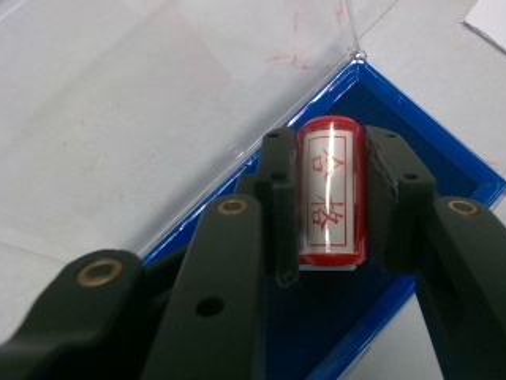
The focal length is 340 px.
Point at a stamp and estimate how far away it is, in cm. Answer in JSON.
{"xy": [329, 193], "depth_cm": 10.3}
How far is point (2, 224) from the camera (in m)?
0.15
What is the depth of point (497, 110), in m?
0.16
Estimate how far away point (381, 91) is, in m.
0.14
